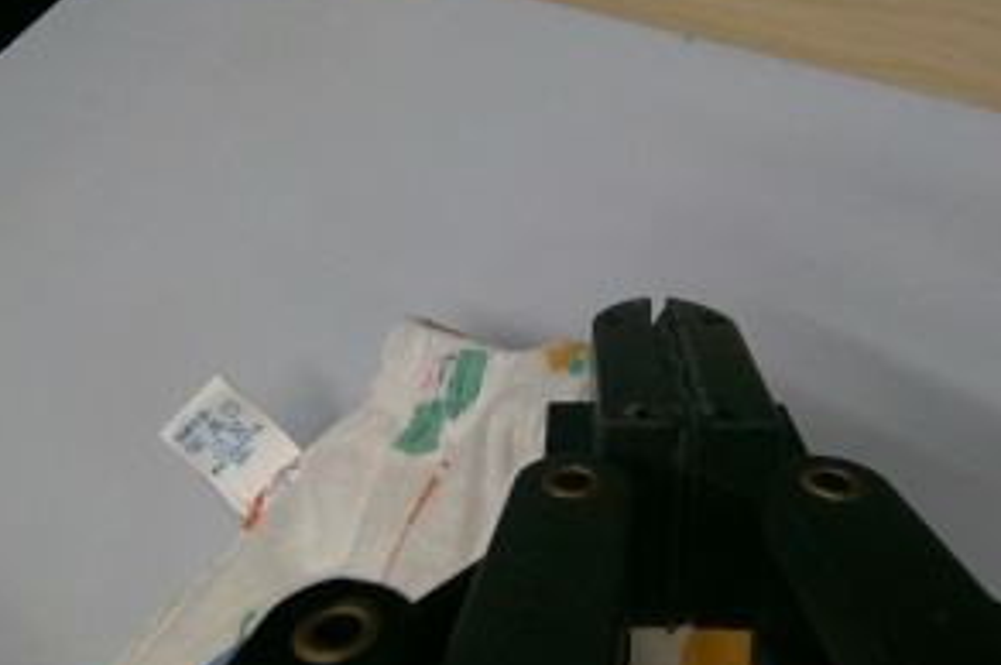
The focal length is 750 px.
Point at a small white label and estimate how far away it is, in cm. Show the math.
Pixel: (224, 440)
Opposite edges: (187, 401), (272, 482)
Span in pixels = √((272 - 187)² + (482 - 401)²) = 117 px
Actual span ≈ 2.7 cm
Depth = focal length · actual span / span in pixels = 750 · 2.7 / 117 = 17.3 cm
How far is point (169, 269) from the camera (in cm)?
26.5
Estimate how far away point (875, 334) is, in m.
0.16
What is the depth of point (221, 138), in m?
0.30
